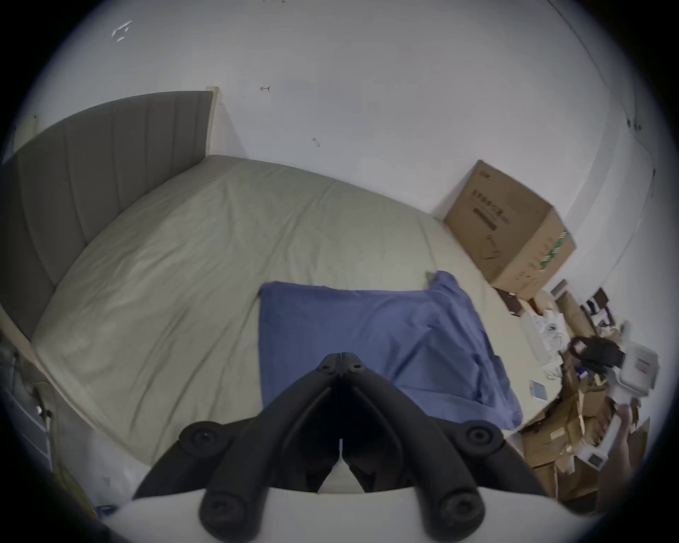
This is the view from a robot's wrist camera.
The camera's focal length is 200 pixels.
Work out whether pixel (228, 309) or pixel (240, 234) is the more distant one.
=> My answer is pixel (240, 234).
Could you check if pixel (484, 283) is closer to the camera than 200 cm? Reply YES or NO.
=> YES
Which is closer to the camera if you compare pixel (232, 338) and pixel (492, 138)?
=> Looks like pixel (232, 338).
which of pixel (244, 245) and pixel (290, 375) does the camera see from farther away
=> I think pixel (244, 245).
